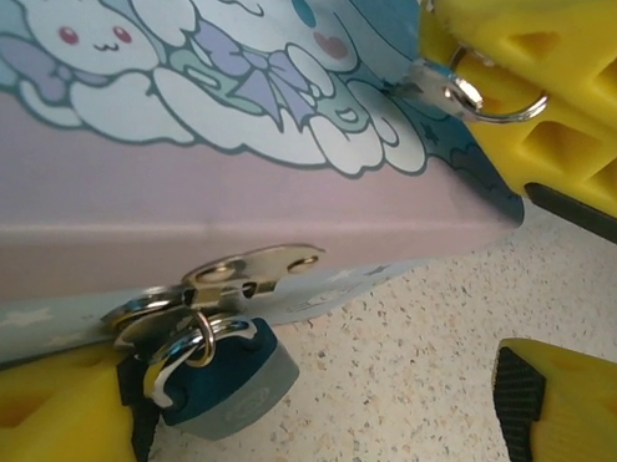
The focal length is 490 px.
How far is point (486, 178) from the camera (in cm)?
10.9
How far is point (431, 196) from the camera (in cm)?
8.8
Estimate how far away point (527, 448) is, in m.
0.079
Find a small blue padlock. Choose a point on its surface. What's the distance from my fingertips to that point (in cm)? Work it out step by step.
Where the fingertips would meet: at (325, 362), depth ≈ 9.3 cm
Small blue padlock: at (217, 397), depth ≈ 8.4 cm
Ahead = object depth - fingertip depth = 8.4 - 9.3 = -0.9 cm
Right of the fingertips ≈ -1.9 cm
Down from the fingertips ≈ 0.3 cm
Total distance = √(ahead² + right² + down²) = √((-0.9)² + (-1.9)² + 0.3²) = 2.1 cm
